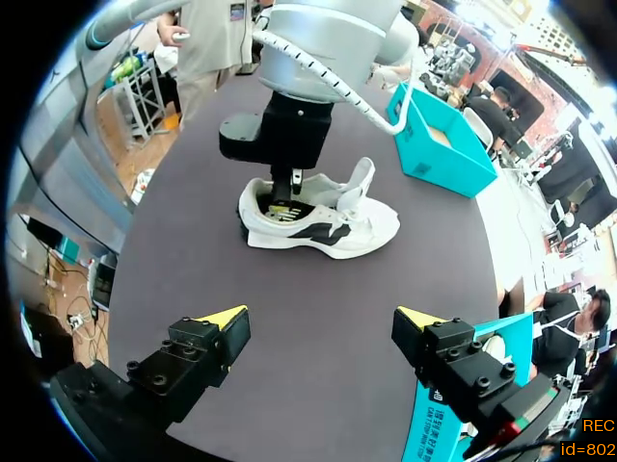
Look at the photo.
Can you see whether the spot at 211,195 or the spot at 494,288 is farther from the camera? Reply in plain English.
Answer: The more distant is the spot at 494,288.
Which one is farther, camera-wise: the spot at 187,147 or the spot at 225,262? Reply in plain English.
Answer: Looks like the spot at 187,147.
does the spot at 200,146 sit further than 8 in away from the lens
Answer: Yes.
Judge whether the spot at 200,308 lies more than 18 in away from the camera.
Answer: No.
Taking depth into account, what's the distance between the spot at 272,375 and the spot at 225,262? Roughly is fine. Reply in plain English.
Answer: Approximately 8 in.
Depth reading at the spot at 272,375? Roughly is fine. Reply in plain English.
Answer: It's about 10 in away.
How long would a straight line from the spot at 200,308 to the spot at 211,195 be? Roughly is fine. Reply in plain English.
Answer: roughly 9 in
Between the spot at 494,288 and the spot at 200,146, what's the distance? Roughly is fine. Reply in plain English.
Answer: Close to 36 in.
